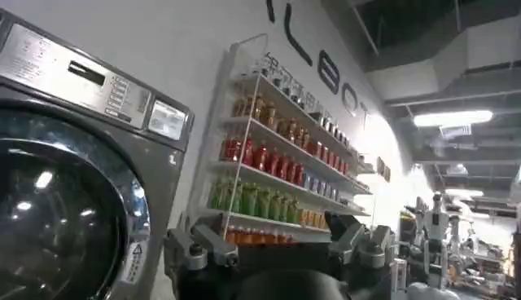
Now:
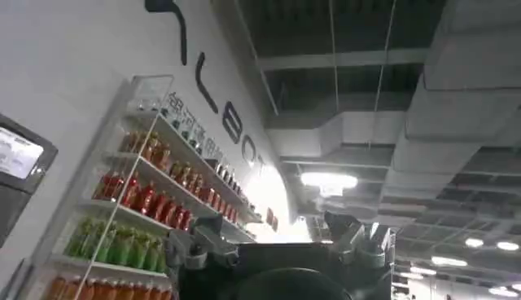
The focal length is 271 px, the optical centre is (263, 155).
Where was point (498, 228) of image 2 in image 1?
out of view
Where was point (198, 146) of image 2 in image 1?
[299, 101]
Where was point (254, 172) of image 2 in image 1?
[358, 121]
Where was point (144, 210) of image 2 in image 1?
[262, 167]
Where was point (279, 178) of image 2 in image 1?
[386, 124]
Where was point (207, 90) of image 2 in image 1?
[298, 43]
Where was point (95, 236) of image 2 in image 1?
[227, 191]
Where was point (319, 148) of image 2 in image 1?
[435, 82]
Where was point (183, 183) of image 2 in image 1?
[291, 139]
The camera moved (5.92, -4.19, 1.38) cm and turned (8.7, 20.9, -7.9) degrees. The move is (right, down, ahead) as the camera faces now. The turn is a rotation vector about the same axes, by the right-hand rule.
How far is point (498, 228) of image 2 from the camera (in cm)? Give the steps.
Same point in image 1: out of view, so can't triangulate
Depth ≈ 623.0 cm
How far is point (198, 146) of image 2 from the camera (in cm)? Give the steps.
Same point in image 1: (299, 101)
Lens distortion: small
With the camera's turn undone = (299, 101) rotated by (-8.7, -20.9, 7.9) degrees = (203, 141)
Parallax in x = 203 − 198 = 5 px, too small to triangulate
Depth ≈ 238.2 cm
